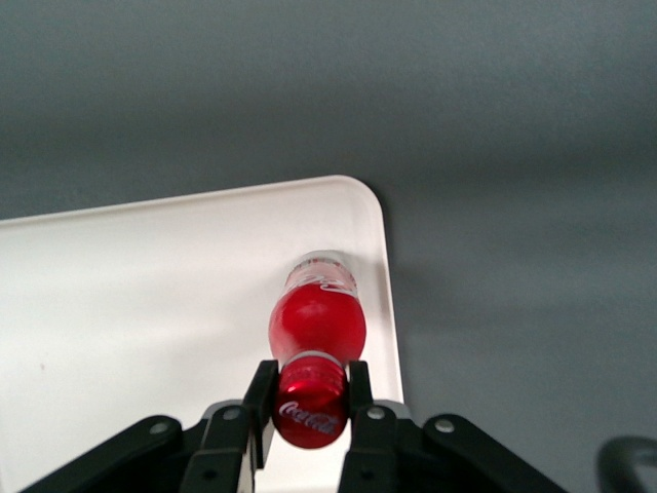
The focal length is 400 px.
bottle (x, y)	(316,321)
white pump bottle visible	false
